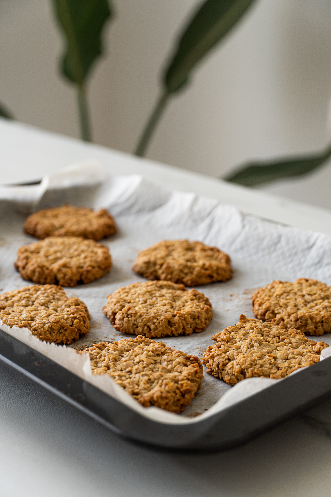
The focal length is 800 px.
Quick one: the surface at (165,195) nearer the lens than the irregular shaped cookie at (259,351)? (yes/no) No
Am I right that the surface at (214,423) is closer to the camera than the surface at (213,189), or not? (yes/no) Yes
What depth would a depth sensor at the camera report for the surface at (14,350)? (in mm) Leave out the unit. 480
